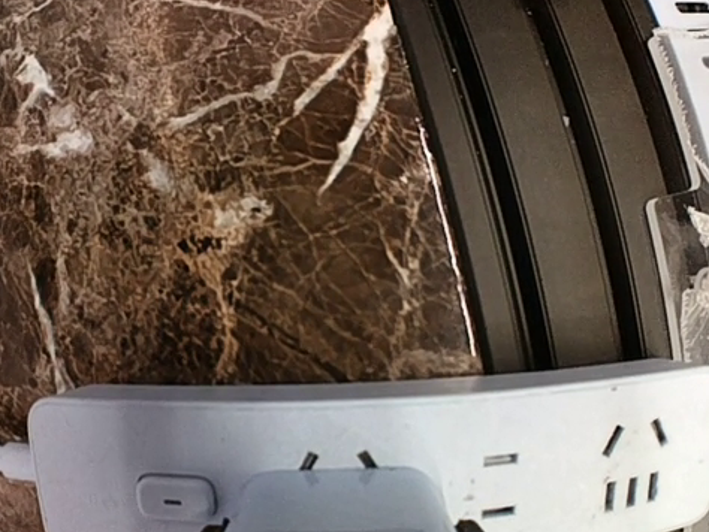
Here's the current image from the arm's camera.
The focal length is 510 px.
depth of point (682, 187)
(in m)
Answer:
0.133
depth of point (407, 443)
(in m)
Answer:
0.102
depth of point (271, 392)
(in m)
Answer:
0.112
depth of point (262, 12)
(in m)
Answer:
0.133
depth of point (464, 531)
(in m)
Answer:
0.086
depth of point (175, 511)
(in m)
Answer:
0.098
